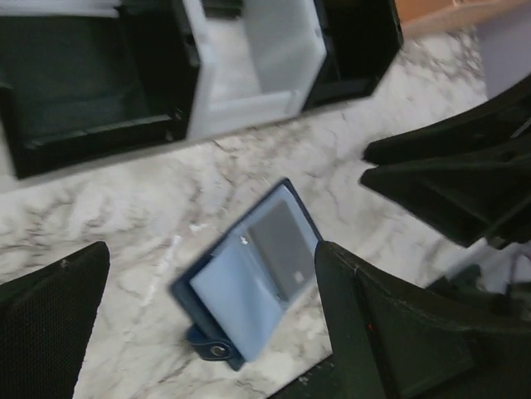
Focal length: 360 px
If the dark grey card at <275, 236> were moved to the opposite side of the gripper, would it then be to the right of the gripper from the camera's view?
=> No
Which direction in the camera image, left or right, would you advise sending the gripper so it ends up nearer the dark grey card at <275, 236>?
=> Right
